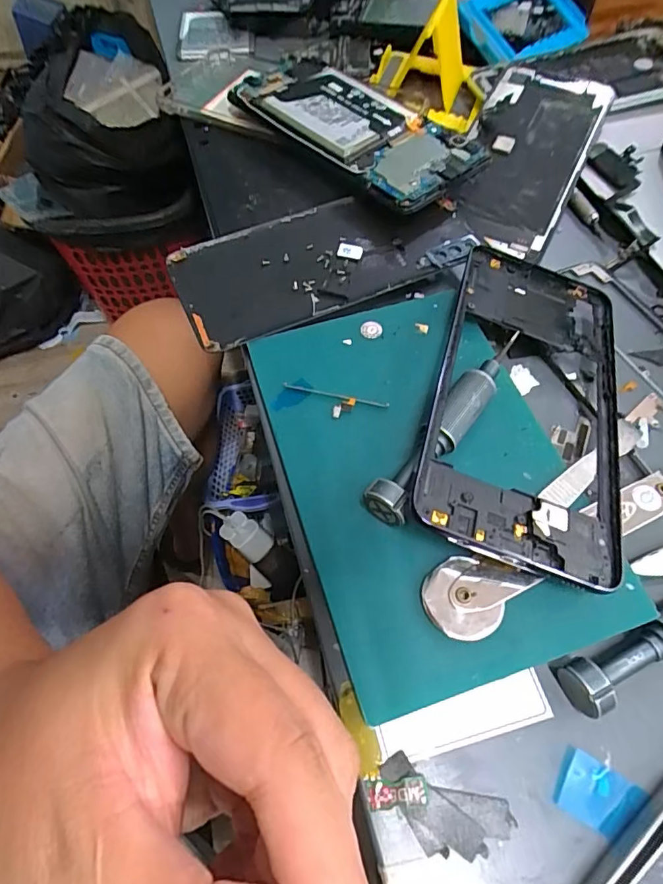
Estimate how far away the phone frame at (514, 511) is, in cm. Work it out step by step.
Opposite edges: (511, 259), (514, 566)
Physical size across the line of sight ≈ 12.9 cm
Apparent size = √((514 - 511)² + (566 - 259)²) = 307 px
Focal length ≈ 500 px
Depth = focal length · physical size / apparent size = 500 · 12.9 / 307 = 21.0 cm
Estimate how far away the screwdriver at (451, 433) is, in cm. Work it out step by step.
Opposite edges: (515, 332), (380, 521)
Physical size across the line of sight ≈ 9.4 cm
Apparent size = √((515 - 380)² + (521 - 332)²) = 232 px
Depth = focal length · physical size / apparent size = 500 · 9.4 / 232 = 20.3 cm
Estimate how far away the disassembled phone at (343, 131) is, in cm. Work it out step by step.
Opposite edges: (240, 82), (460, 180)
Physical size across the line of sight ≈ 14.0 cm
Apparent size = √((460 - 240)² + (180 - 82)²) = 241 px
Depth = focal length · physical size / apparent size = 500 · 14.0 / 241 = 29.0 cm
